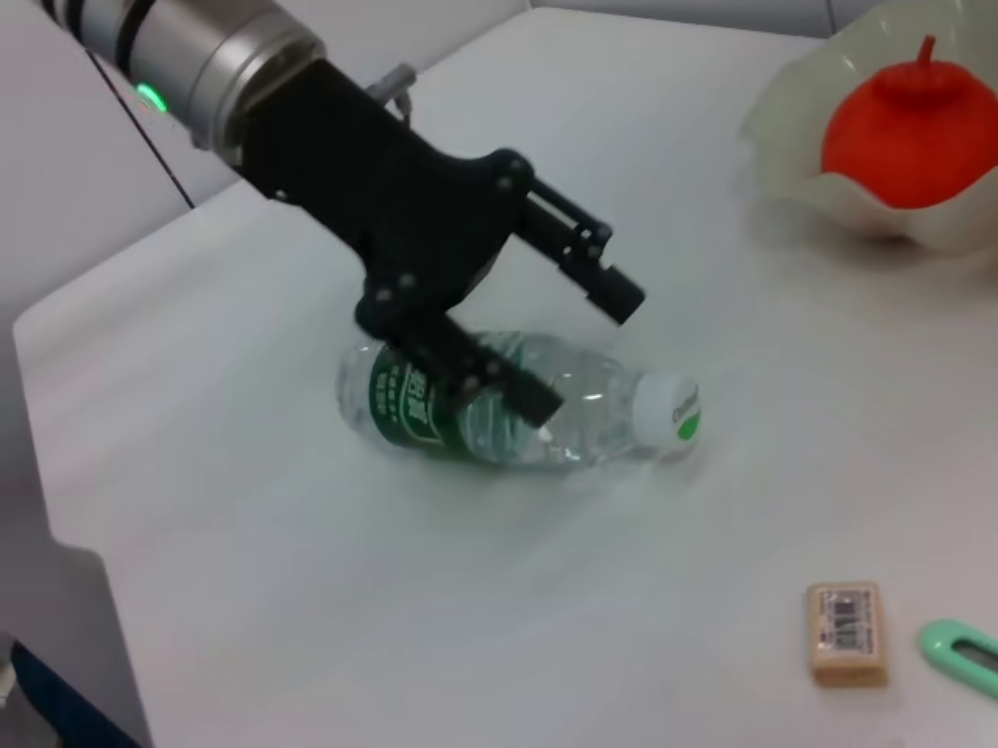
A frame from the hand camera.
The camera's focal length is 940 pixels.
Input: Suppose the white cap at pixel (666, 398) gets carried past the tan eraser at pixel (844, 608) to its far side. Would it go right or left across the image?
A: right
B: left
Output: A: right
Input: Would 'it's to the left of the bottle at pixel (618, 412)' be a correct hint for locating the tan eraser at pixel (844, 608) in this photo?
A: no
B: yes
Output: A: no
